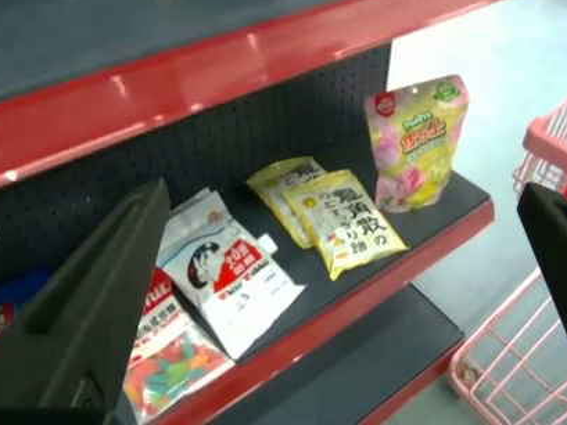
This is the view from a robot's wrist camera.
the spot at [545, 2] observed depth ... 261.0 cm
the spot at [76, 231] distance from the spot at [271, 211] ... 28.6 cm
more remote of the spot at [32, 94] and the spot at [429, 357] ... the spot at [429, 357]
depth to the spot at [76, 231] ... 66.2 cm
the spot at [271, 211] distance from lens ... 73.1 cm
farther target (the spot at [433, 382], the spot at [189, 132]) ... the spot at [433, 382]
